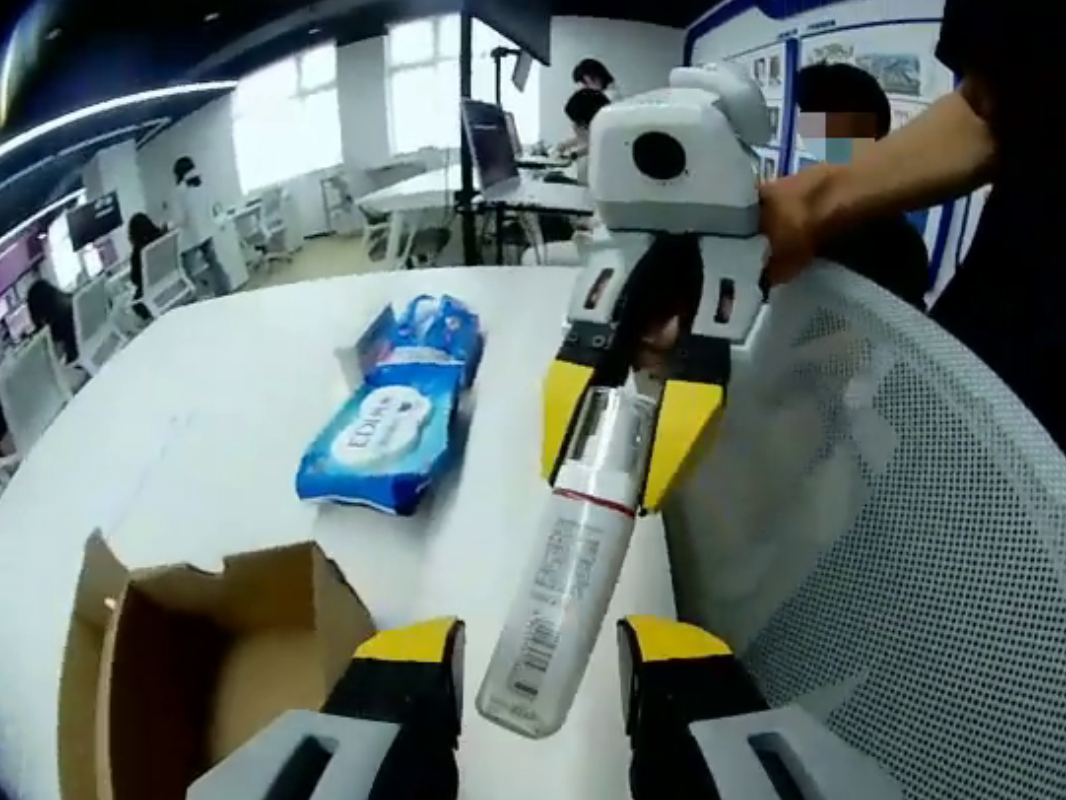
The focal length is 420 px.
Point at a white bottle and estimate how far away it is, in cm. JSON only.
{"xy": [550, 633], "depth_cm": 11.5}
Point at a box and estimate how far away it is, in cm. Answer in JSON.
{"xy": [235, 659], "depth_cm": 19.9}
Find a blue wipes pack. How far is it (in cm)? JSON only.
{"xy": [379, 456], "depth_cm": 30.7}
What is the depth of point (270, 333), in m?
0.565
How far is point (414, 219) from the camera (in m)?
2.015
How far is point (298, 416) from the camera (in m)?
0.401
